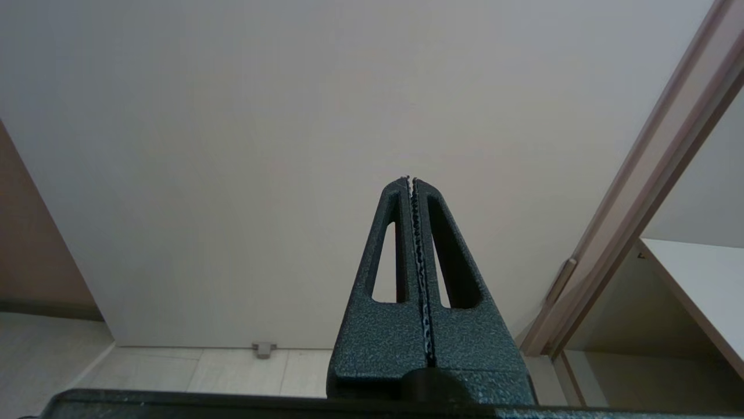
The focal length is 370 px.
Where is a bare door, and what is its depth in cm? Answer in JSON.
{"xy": [232, 145], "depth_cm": 54.7}
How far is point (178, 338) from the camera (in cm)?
85.6
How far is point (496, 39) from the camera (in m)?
0.460
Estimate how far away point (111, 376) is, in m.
0.797
